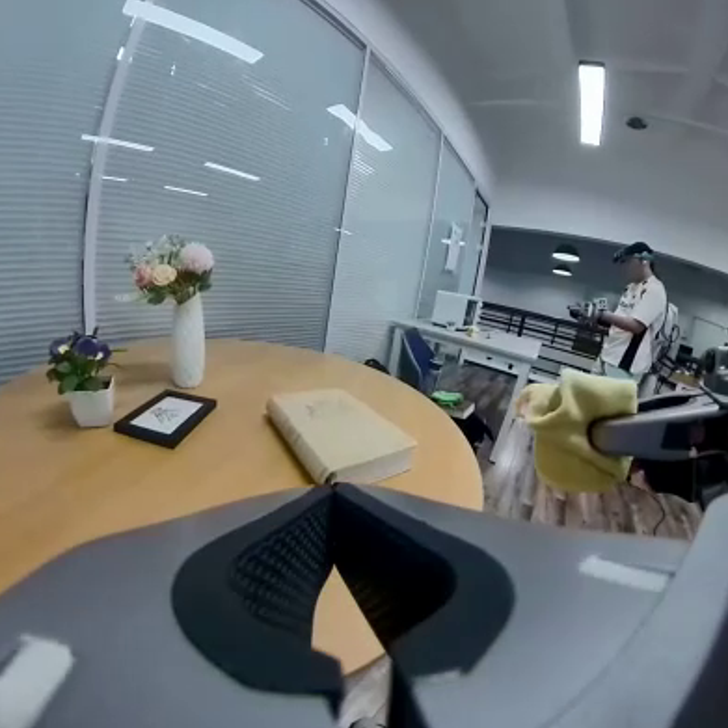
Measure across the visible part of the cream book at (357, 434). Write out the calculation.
Actual span ~ 17.8 cm
Endpoints: (284, 438), (402, 433)
Span in the image = sqrt((402 - 284)**2 + (438 - 433)**2) = 118 px
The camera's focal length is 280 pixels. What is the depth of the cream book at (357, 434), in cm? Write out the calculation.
Depth = focal length * actual span / span in the image = 280 * 17.8 / 118 = 42.2 cm
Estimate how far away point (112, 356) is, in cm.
65.0
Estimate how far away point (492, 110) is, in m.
2.33
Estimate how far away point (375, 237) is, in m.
1.66
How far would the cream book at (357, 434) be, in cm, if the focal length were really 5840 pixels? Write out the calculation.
Depth = focal length * actual span / span in the image = 5840 * 17.8 / 118 = 880.9 cm
